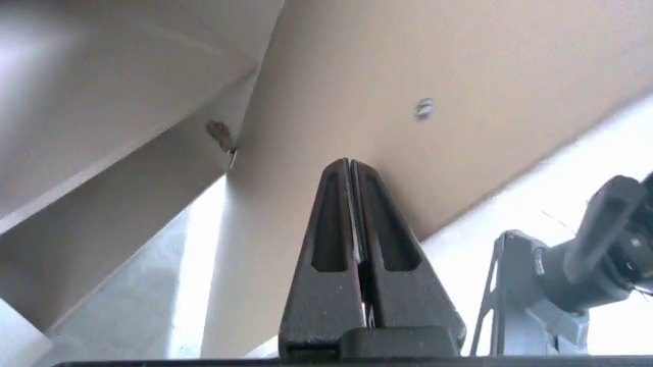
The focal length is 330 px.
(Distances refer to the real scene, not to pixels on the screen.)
### Length of the straight line joining pixel (100, 338) and pixel (115, 80)?
447 mm

### If you measured from the camera, how much farther would pixel (262, 46) be than pixel (115, 80)?
87 mm

### Please give distance of pixel (155, 108) from pixel (191, 252).
409 mm

### Can you tell how far pixel (191, 252) is from the camera?
690 mm

### What's the z-distance of pixel (31, 63) from the camera?
322 mm

